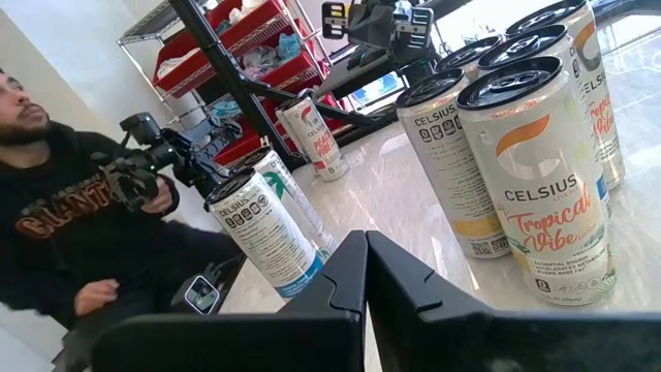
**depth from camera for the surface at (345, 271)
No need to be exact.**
0.07 meters.

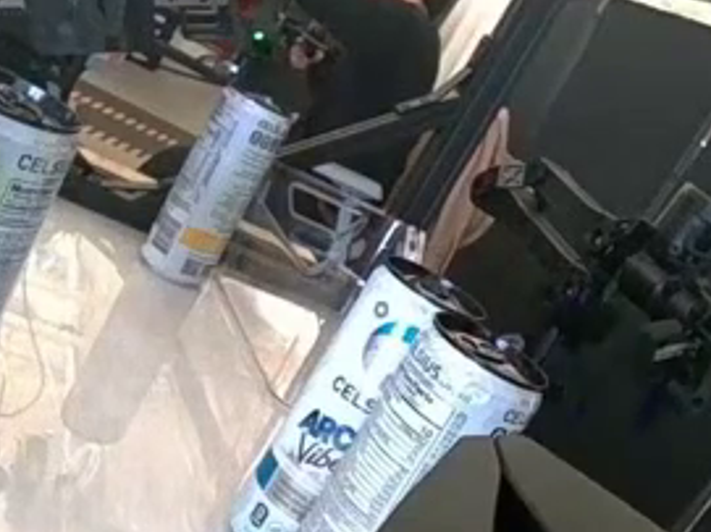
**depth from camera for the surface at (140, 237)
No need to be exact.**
0.74 meters.

